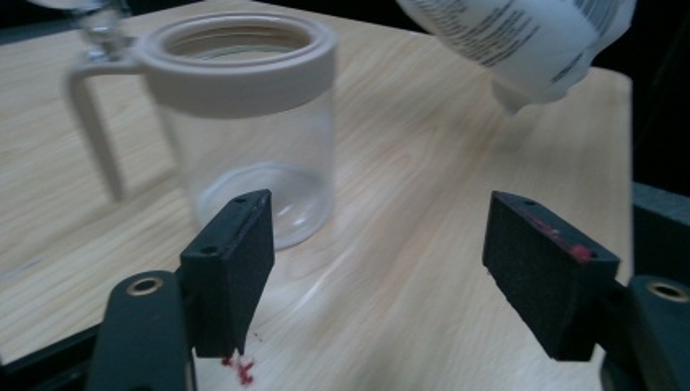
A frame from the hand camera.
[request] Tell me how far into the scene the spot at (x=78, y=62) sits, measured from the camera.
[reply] 5.1in.
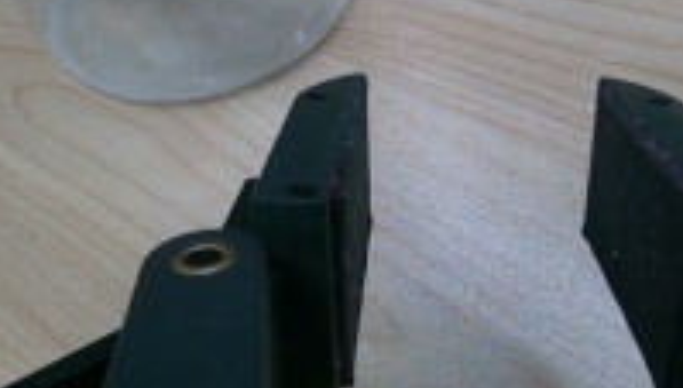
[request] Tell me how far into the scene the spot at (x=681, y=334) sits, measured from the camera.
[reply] 2.9in.
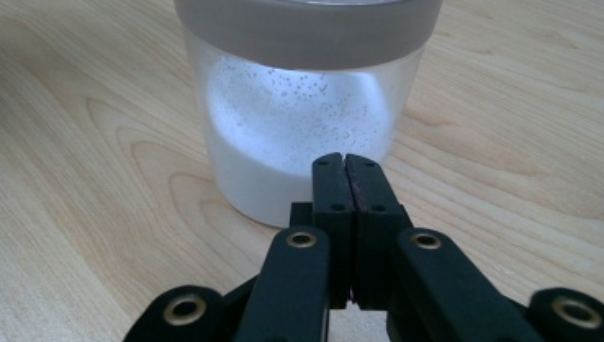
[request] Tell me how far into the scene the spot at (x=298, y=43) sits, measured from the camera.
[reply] 3.2in.
